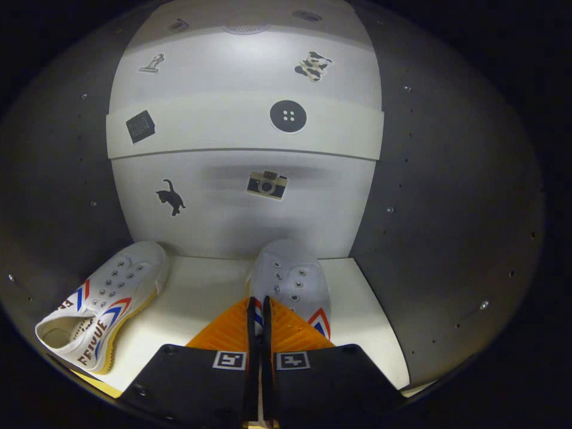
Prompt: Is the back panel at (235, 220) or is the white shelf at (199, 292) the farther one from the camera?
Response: back panel

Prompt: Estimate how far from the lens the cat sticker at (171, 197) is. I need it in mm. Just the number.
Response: 209

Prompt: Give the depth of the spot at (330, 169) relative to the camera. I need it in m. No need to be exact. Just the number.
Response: 0.22

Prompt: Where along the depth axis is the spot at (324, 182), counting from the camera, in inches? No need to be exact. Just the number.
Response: 9

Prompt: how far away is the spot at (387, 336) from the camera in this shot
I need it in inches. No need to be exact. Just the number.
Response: 6

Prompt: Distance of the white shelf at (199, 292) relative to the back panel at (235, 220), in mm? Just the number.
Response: 109

